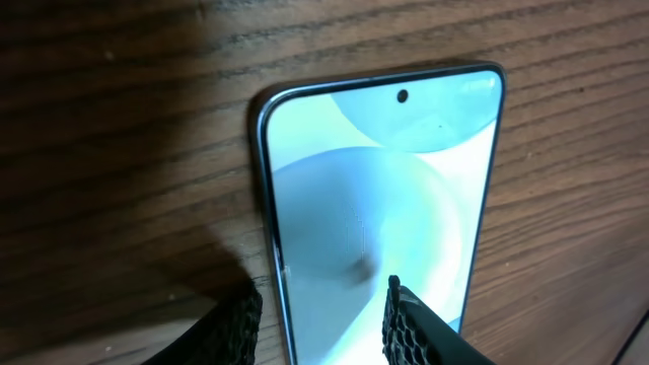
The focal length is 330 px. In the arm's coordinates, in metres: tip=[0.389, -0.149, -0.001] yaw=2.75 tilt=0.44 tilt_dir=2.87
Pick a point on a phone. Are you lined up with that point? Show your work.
Phone: at (375, 142)
Spot straight below the gripper: (318, 294)
Gap right in the image ≈ 0.015 m
Gap up in the image ≈ 0.045 m
Image right, in the arm's axes = (cos(yaw), sin(yaw)) = (cos(2.75), sin(2.75)) = (-0.924, 0.382)
Image up, in the arm's axes = (-sin(yaw), cos(yaw)) = (-0.382, -0.924)
Move = gap right × image right + gap up × image up = 0.015 × (-0.924, 0.382) + 0.045 × (-0.382, -0.924) = (-0.031, -0.036) m
Goal = tip + move = (0.389, -0.149) + (-0.031, -0.036) = (0.358, -0.185) m
Distance to move = √((-0.031)² + (-0.036)²) = 0.048 m
Lined up (within 0.02 m)? 0.048 ≥ 0.02, so no
